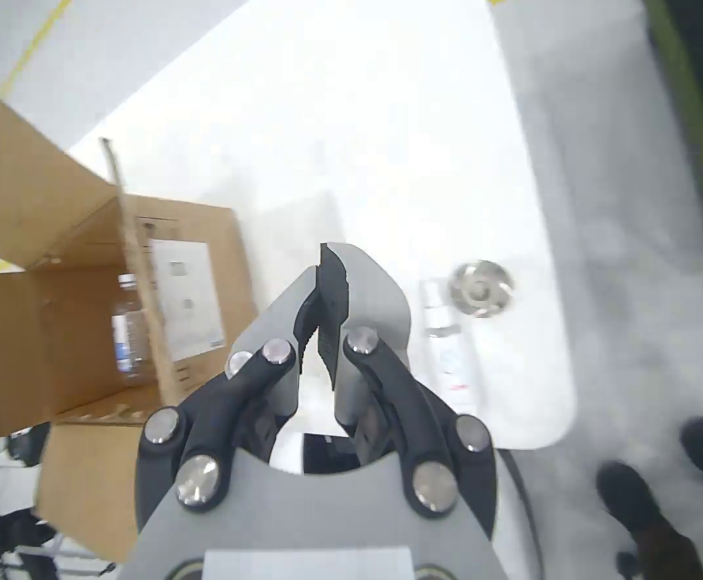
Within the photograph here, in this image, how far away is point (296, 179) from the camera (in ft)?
1.256

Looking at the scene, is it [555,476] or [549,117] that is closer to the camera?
[549,117]

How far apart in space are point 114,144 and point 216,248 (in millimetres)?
389

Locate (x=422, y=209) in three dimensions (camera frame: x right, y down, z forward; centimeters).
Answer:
(7.2, -8.4, 32.5)

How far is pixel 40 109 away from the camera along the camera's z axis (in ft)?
5.802

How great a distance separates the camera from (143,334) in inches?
18.89

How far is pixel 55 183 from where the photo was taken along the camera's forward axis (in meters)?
0.273

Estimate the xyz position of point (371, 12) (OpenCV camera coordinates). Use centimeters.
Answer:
(2.2, -30.7, 31.6)

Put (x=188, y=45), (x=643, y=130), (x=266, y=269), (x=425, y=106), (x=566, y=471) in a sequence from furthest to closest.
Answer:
1. (x=188, y=45)
2. (x=566, y=471)
3. (x=643, y=130)
4. (x=266, y=269)
5. (x=425, y=106)

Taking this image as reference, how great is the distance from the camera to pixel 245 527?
0.175 feet

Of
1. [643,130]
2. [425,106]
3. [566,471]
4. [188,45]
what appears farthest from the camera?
[188,45]

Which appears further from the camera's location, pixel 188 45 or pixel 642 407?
pixel 188 45

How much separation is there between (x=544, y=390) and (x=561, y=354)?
3.8cm

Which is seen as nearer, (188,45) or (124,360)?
(124,360)

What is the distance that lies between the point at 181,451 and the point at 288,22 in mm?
476

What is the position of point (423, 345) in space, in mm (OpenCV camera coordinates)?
(74, 59, 344)

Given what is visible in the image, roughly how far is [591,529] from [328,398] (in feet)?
3.018

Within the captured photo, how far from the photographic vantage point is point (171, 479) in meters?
0.062

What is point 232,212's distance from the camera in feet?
1.391

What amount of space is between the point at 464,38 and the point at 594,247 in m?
0.683

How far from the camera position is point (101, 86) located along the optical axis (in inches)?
57.82

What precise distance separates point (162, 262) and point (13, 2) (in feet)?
12.376

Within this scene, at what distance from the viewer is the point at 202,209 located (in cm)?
36.9
